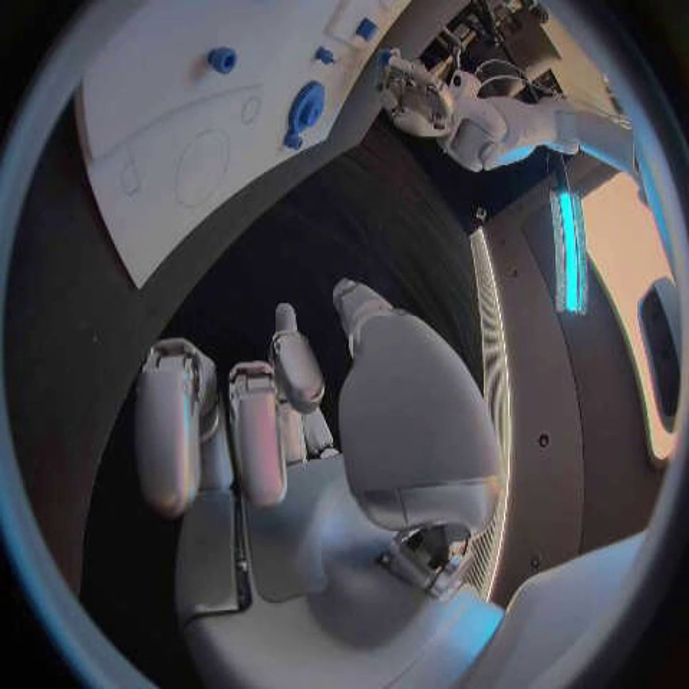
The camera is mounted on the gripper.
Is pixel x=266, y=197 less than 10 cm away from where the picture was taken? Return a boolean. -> false
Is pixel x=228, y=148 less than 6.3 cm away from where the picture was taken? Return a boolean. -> false
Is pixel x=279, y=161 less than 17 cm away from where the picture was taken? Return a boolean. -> false
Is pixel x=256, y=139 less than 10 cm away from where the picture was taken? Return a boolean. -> false
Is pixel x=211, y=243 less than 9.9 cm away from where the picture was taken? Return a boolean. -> false
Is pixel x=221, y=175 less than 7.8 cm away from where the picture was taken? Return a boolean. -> false
